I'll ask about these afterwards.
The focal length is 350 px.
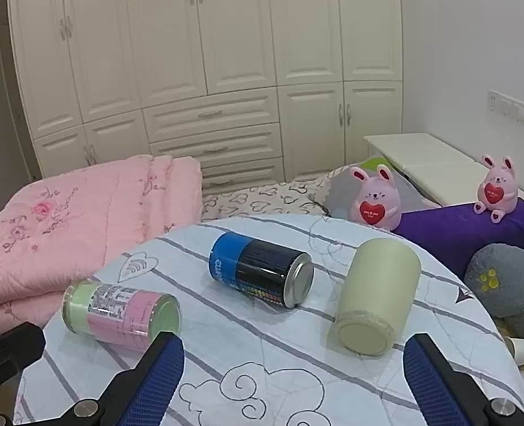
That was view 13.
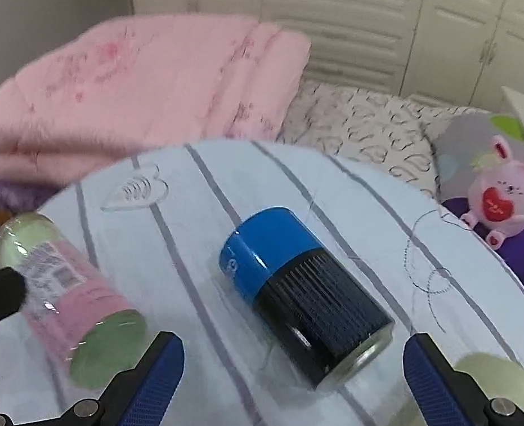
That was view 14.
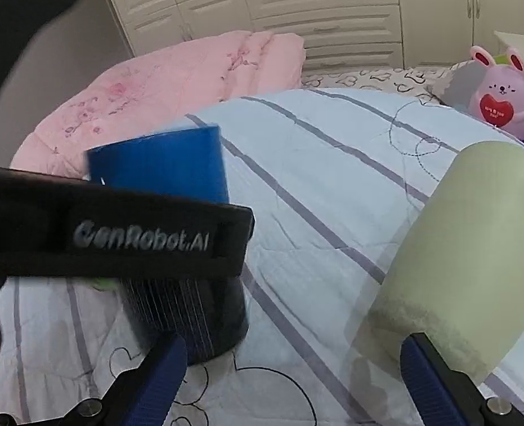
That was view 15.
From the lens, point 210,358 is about sixteen centimetres away.
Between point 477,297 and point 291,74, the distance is one hundred thirteen centimetres.
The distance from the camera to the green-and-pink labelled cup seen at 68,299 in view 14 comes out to eighteen centimetres.
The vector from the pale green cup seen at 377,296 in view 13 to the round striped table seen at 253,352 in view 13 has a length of thirteen centimetres.
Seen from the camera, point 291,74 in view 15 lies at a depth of one hundred twelve centimetres.
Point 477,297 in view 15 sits eleven centimetres from the camera.
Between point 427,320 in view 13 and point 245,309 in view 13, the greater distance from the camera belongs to point 245,309 in view 13.
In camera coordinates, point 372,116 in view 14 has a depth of one hundred twenty-two centimetres.
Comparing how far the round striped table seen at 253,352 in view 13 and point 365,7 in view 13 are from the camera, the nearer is the round striped table seen at 253,352 in view 13.
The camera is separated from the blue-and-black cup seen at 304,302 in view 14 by eighteen centimetres.
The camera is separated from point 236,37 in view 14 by one hundred eleven centimetres.
